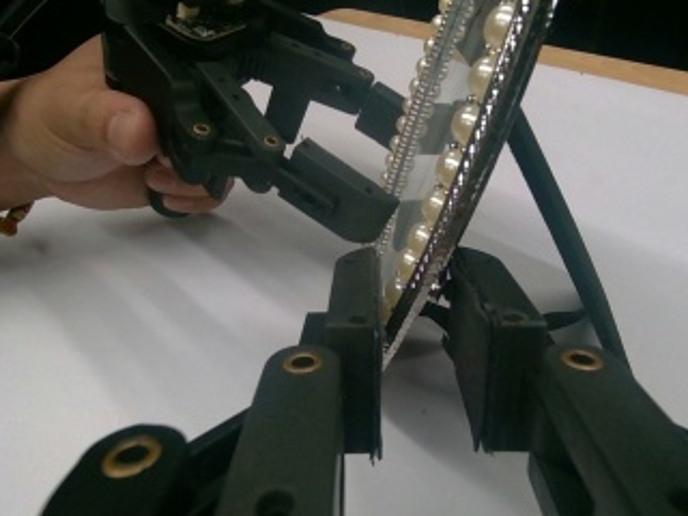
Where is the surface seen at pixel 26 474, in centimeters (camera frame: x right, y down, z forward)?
(-11.2, 7.7, 17.3)

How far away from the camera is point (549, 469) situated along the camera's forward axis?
6.9 centimetres

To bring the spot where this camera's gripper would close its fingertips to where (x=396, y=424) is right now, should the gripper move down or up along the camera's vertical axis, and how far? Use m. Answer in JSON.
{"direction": "down", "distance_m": 0.054}

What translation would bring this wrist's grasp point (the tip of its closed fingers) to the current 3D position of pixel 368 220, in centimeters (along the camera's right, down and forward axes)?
(-0.7, -2.0, 5.8)

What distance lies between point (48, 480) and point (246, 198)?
16.9cm

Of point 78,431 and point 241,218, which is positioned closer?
point 78,431

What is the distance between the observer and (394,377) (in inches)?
7.23

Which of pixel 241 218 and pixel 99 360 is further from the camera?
pixel 241 218

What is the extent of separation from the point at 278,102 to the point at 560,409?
0.189m

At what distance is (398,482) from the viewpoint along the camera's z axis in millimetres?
154

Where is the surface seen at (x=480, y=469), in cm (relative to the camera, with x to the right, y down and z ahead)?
(4.6, 7.1, 15.3)

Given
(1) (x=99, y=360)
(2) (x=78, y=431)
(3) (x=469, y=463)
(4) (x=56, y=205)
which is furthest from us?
(4) (x=56, y=205)

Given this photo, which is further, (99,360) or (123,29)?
(99,360)

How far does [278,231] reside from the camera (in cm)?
26.1

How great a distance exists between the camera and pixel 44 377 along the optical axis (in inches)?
8.07

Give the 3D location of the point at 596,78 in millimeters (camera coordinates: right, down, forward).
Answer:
(205, -145, 363)

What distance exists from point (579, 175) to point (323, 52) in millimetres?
165

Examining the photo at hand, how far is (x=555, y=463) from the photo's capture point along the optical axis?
0.223 ft

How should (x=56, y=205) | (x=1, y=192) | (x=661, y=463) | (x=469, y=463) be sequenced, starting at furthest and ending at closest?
(x=56, y=205)
(x=1, y=192)
(x=469, y=463)
(x=661, y=463)

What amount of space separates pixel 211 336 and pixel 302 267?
54 mm

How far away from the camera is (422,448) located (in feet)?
0.529

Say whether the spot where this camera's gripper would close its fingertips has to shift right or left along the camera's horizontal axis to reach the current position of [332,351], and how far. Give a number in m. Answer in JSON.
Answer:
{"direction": "left", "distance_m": 0.018}

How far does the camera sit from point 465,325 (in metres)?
0.086

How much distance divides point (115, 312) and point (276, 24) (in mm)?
152

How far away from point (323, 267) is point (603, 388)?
0.590 ft

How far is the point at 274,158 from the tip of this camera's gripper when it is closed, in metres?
0.082

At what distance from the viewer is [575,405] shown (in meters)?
0.059
